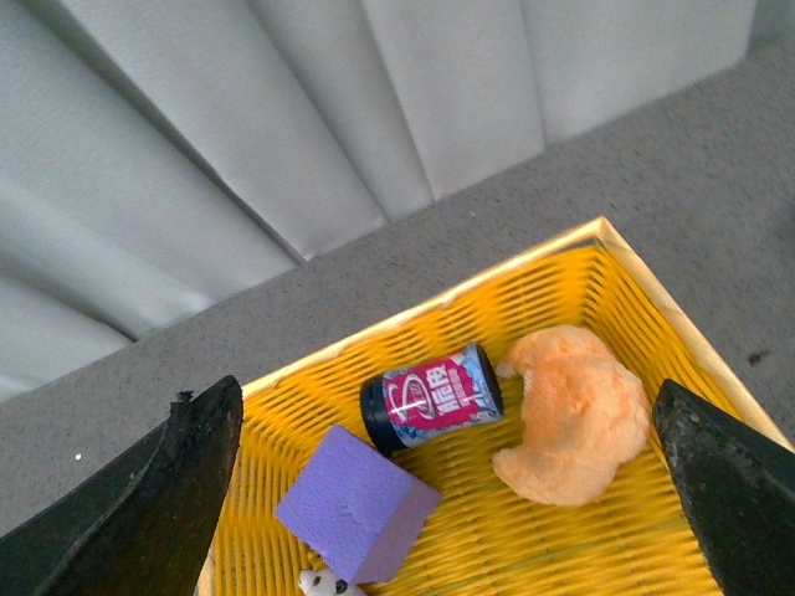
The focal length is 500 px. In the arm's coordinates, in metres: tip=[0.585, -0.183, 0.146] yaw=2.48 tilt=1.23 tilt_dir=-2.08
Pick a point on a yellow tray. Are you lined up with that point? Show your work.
Yellow tray: at (559, 292)
Going straight down, the gripper lands at: (565, 581)
Gap right in the image ~ 0.031 m
Gap up in the image ~ 0.148 m
Image right, in the arm's axes = (cos(yaw), sin(yaw)) = (cos(2.48), sin(2.48)) = (-0.789, 0.614)
Image up, in the arm's axes = (-sin(yaw), cos(yaw)) = (-0.614, -0.789)
Move = gap right * image right + gap up * image up = 0.031 * (-0.789, 0.614) + 0.148 * (-0.614, -0.789) = (-0.115, -0.098) m
New position = tip + move = (0.585, -0.183) + (-0.115, -0.098) = (0.470, -0.281) m
Length of the move = sqrt((-0.115)**2 + (-0.098)**2) = 0.151 m
Lined up (within 0.02 m)? 0.151 >= 0.02, so no
